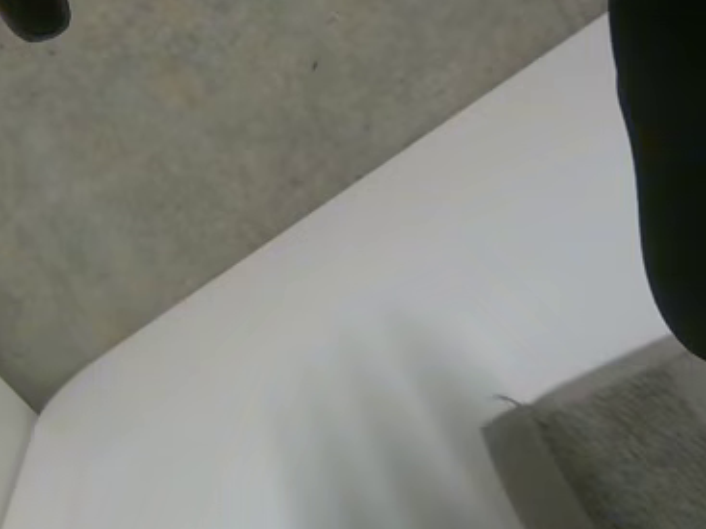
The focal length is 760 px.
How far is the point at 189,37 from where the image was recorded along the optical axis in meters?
0.633

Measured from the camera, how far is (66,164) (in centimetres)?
65.5

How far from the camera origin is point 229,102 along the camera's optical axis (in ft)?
2.187

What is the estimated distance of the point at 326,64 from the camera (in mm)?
670

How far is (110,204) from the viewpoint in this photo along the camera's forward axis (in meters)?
0.680

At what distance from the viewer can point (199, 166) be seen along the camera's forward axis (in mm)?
677

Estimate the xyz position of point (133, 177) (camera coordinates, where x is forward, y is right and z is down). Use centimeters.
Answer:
(67.5, -19.8, -7.9)

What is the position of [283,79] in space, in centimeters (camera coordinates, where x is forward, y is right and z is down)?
(66.9, -6.2, -16.6)

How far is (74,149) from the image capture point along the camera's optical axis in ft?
2.134

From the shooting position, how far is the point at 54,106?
63.1 cm

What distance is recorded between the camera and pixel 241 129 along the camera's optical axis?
676 millimetres
